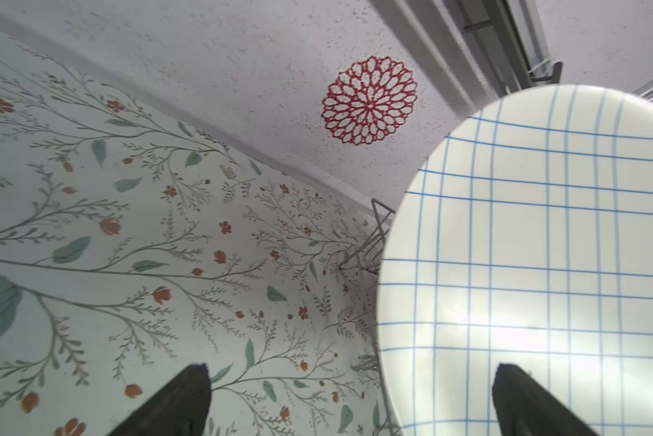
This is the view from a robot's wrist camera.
Which way, and how far, should the hand shift sideways to be centered on the plate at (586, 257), in cm? right by 13.4 cm
Depth of the plate from the viewer, in cm? 17.8 cm
